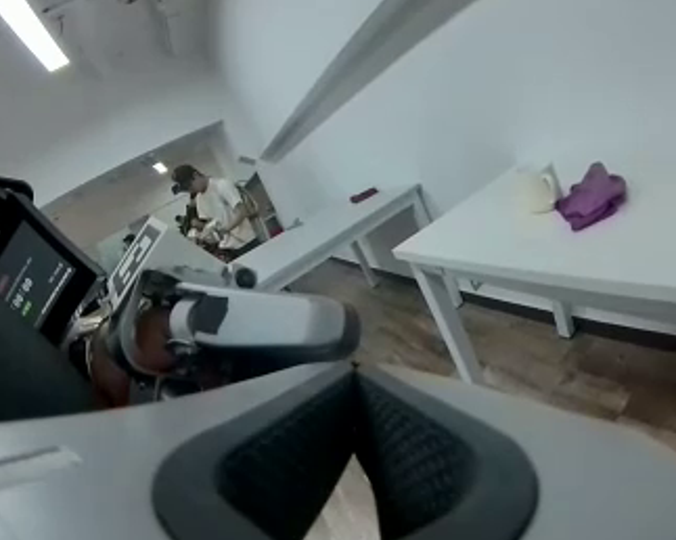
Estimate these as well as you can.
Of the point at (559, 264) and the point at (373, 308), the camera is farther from the point at (373, 308).
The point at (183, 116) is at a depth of 3.14 m.
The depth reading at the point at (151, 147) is 3.11 m.
